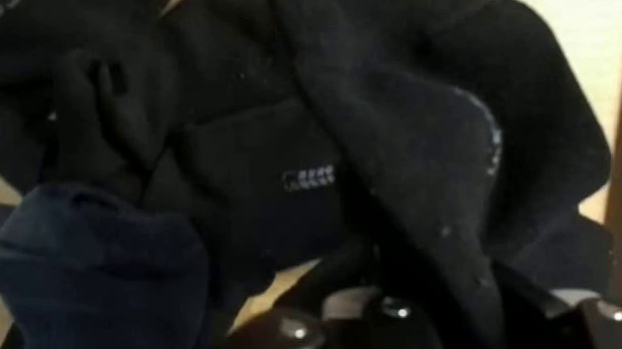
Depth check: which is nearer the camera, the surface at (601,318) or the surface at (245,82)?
surface at (601,318)
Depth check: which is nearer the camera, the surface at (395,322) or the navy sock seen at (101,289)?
surface at (395,322)
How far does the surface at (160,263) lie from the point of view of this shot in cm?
25
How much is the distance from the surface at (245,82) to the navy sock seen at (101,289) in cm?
10
